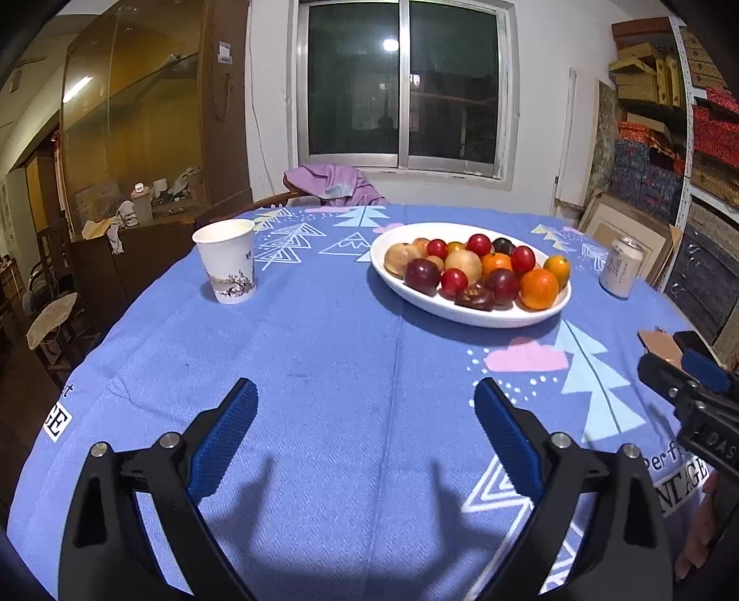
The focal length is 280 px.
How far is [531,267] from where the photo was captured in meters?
0.281

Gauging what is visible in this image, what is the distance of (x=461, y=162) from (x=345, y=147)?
628mm

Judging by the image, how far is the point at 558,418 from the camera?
0.566ft

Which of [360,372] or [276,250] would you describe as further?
[276,250]

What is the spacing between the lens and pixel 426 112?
1.204 metres

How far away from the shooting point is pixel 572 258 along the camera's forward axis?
42.8 cm

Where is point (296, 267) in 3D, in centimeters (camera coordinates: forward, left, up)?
(37.7, 9.3, 5.1)

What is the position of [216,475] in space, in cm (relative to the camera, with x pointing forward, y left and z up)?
(6.8, 4.6, -5.3)

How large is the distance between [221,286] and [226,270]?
2.4 cm

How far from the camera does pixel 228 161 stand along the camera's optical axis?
106.7cm

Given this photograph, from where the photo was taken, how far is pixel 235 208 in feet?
3.826

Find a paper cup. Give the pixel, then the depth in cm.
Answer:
(227,261), 27.1 cm

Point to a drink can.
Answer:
[620, 267]

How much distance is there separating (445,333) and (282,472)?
0.616 feet

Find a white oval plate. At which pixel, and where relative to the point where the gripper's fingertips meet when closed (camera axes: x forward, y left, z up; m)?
[416, 296], offset (0.122, -0.046, 0.042)

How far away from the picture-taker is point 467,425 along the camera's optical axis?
178 mm

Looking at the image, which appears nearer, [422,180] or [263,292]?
[263,292]

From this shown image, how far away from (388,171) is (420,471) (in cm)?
143.8

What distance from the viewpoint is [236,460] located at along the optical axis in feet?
0.494
